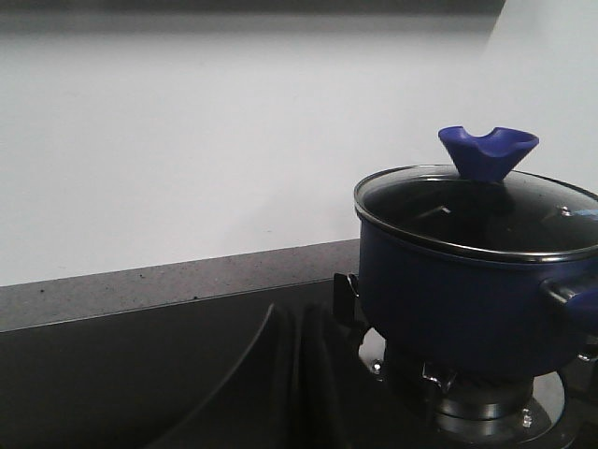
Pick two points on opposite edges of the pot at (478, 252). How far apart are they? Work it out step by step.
Real size ≈ 15.1 cm
Opposite edges: (476, 137), (476, 373)
Size in the image = 373 - 137 = 236 px
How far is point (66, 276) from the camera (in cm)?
52.2
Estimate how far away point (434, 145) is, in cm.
59.4
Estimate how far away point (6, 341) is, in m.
0.423
